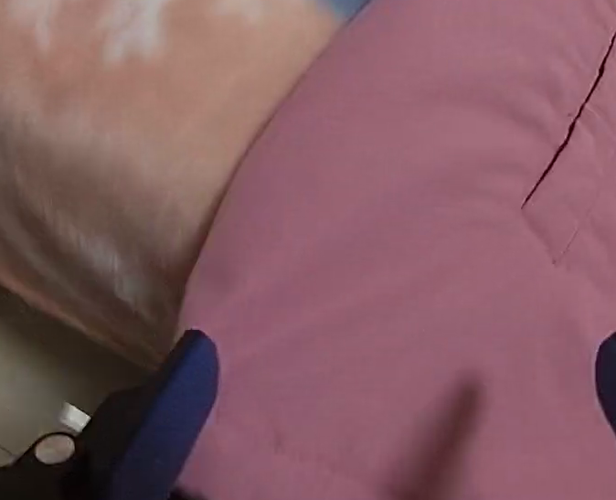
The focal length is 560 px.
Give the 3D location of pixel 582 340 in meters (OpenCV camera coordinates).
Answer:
(0.086, 0.031, 0.162)

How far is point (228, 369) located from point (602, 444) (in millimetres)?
117

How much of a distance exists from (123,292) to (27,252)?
4.5cm

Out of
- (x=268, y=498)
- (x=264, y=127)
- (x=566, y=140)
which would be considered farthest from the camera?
(x=566, y=140)

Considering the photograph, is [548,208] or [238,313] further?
[548,208]

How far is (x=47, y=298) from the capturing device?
8.65 inches

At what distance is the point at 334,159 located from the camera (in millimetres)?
150

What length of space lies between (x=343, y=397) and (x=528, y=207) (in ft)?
0.286

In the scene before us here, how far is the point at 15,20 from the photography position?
139mm

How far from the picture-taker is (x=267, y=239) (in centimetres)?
13.7

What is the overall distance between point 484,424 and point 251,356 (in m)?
0.064

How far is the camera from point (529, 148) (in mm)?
177

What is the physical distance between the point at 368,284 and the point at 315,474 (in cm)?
4.9

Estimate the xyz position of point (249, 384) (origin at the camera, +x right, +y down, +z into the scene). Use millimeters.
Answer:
(-14, 31, 126)

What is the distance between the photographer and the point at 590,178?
0.605 feet

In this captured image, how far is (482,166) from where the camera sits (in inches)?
6.54

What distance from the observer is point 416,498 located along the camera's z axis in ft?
0.419

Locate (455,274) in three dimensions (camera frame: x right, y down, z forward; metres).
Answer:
(0.040, 0.007, 0.151)

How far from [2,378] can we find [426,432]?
26.45 inches

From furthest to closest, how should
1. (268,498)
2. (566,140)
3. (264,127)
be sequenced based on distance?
1. (566,140)
2. (264,127)
3. (268,498)

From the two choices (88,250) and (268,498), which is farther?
(88,250)

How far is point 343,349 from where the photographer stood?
0.440 ft
